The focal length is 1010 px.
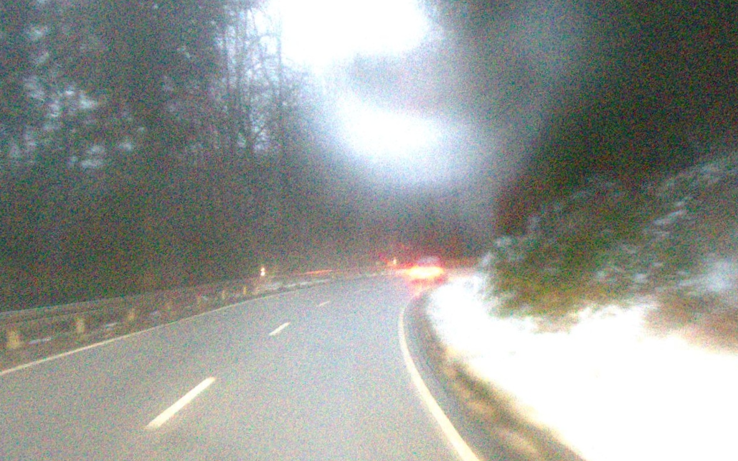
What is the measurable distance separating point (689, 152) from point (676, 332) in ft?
38.3

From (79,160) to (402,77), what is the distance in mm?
15146

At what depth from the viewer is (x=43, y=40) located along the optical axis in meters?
24.7

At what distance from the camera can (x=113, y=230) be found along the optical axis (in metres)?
41.2

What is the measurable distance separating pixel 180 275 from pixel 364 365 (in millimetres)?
27067

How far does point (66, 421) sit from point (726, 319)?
6826 millimetres

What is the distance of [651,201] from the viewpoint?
19313 millimetres

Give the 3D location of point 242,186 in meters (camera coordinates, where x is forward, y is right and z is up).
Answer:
(58.00, -7.34, 2.40)

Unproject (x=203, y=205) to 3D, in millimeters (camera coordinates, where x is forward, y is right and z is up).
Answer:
(50479, -8346, 1198)

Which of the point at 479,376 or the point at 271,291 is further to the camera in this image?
the point at 271,291

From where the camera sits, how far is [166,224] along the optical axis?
43.9 m

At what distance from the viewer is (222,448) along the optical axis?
8.65m

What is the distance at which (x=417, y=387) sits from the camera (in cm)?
1286

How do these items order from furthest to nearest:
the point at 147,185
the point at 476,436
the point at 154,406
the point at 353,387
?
the point at 147,185 > the point at 353,387 > the point at 154,406 > the point at 476,436

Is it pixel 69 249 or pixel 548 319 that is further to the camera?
pixel 69 249

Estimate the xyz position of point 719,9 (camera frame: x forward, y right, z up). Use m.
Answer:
(15.06, 5.12, 3.07)

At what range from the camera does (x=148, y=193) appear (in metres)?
37.8

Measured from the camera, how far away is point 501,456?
8.46 m

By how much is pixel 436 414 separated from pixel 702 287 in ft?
14.5

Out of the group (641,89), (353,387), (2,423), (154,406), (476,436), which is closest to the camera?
(476,436)

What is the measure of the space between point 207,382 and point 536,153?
71.4 feet

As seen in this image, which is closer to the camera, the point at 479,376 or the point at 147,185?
the point at 479,376

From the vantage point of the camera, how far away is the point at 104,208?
1299 inches
